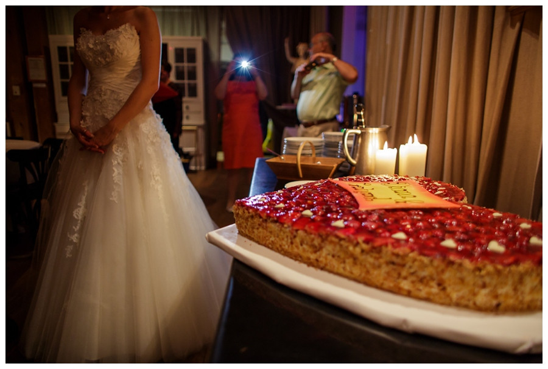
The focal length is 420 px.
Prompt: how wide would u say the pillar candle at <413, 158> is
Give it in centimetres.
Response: 8 centimetres

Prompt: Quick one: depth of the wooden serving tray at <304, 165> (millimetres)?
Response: 1415 millimetres

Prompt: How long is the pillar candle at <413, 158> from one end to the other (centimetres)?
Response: 13 centimetres

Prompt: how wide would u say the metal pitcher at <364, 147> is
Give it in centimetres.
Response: 17 centimetres

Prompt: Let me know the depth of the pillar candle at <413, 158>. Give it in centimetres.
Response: 133 centimetres

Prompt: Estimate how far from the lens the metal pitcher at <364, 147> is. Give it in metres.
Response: 1.42 metres

